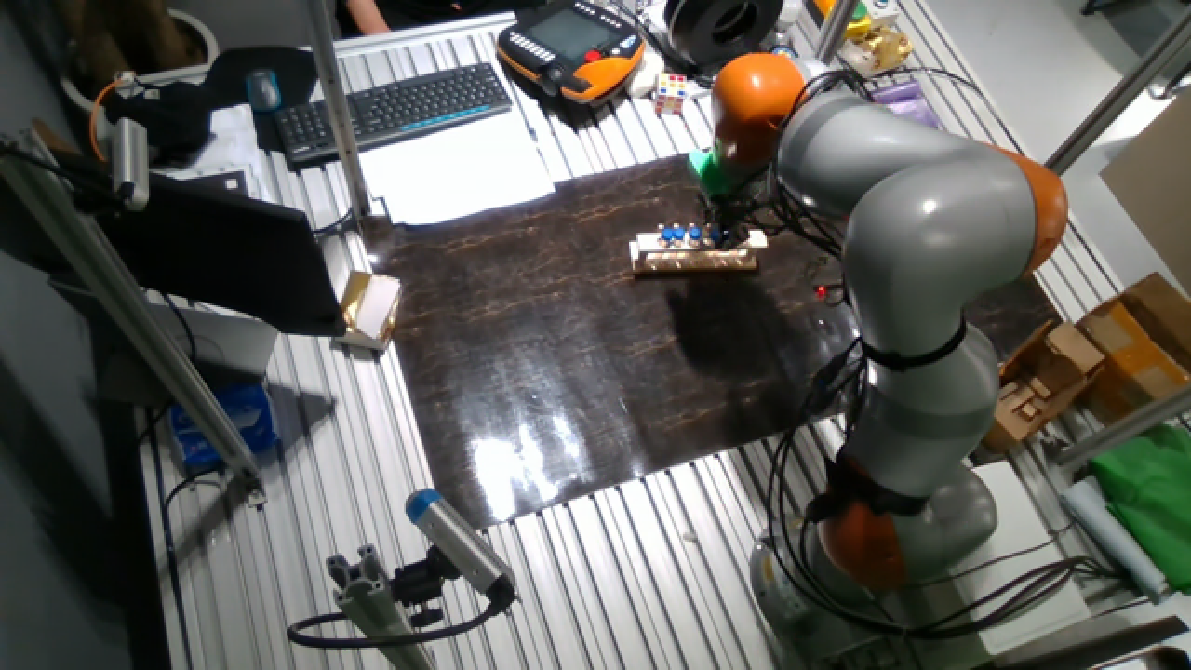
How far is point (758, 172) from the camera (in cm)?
120.3
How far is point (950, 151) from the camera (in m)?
0.86
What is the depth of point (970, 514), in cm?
97.9
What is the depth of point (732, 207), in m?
1.33
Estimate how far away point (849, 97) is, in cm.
96.5
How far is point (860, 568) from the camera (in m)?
0.96
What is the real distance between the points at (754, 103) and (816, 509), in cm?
50.6
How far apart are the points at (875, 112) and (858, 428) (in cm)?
35.2
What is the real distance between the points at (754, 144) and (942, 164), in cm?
32.5
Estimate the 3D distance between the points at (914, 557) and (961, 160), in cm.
43.8
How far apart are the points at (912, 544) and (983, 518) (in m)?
0.11
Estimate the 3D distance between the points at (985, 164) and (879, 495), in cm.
36.7
